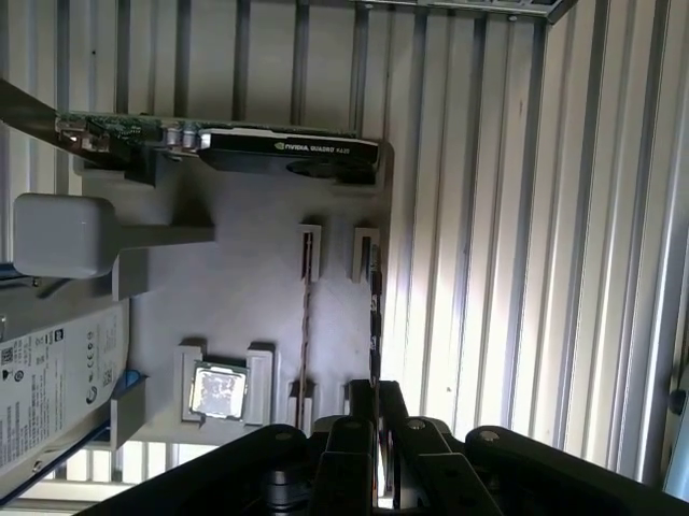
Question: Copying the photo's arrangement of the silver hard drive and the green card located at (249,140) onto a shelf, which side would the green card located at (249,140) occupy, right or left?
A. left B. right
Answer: B.

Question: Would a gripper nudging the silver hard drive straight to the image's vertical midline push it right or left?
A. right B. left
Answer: A.

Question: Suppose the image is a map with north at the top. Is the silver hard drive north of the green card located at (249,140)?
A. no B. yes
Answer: A.

